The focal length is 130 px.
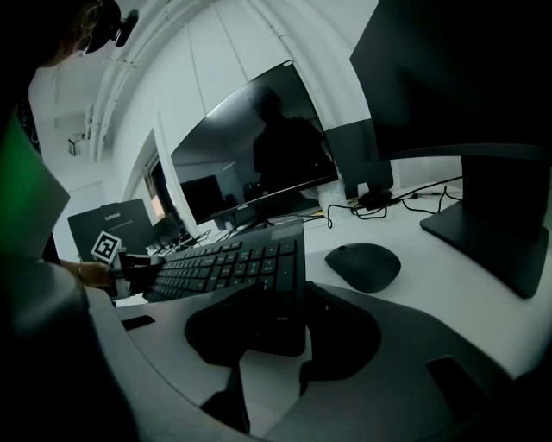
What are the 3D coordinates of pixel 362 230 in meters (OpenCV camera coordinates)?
(0.169, 0.023, 0.242)

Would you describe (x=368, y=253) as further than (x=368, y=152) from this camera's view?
No

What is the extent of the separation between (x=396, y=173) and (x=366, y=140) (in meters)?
0.159

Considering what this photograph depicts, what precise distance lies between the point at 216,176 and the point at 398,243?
52.2cm

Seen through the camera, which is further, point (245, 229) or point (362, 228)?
point (245, 229)

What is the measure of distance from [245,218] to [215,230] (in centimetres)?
34.2

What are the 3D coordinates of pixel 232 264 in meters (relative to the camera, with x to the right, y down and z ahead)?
(-0.050, 0.047, 0.129)

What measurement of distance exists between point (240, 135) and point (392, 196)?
19.52 inches

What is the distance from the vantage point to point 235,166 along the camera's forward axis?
1.261ft

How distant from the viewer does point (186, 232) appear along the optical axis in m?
0.878

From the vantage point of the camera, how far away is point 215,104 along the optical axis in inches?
21.36

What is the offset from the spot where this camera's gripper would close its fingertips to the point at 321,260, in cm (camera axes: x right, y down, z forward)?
(7.8, 1.7, 10.9)

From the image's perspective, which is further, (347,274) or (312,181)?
(312,181)

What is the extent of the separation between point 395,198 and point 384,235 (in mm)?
188

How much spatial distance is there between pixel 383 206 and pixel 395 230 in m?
0.125

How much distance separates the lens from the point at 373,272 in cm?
11.9

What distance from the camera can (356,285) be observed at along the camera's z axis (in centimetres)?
12.9

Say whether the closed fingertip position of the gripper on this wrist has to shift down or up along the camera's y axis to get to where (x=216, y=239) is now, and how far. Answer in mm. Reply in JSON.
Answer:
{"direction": "down", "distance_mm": 43}

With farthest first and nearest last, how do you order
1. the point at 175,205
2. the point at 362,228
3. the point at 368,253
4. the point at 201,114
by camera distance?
the point at 175,205, the point at 201,114, the point at 362,228, the point at 368,253

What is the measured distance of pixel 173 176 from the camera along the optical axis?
0.780 metres

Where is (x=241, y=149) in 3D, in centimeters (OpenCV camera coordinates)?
(-11.6, -21.0, 35.7)

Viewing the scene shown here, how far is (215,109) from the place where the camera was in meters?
0.329

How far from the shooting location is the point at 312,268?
0.206 meters

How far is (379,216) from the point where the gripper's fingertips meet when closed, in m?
0.293

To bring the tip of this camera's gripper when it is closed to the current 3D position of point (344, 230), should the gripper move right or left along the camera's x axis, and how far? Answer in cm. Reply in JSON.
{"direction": "right", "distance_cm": 15.0}

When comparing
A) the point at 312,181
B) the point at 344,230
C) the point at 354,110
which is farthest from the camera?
the point at 354,110

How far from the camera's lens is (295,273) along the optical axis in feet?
0.355
